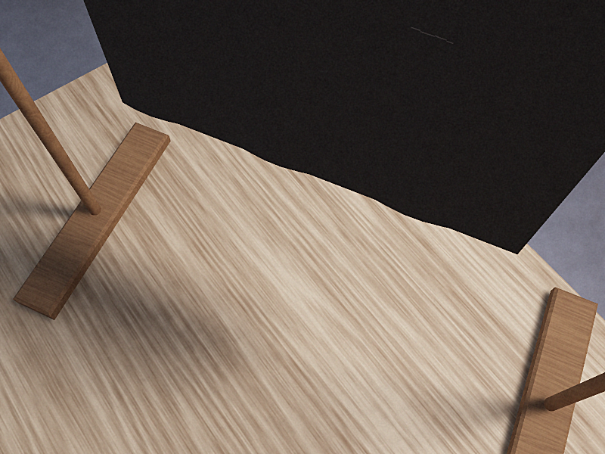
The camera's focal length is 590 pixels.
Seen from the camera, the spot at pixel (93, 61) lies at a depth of 150 centimetres.
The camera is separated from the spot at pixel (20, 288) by 40 centimetres.
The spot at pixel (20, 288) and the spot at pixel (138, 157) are 13 centimetres apart.
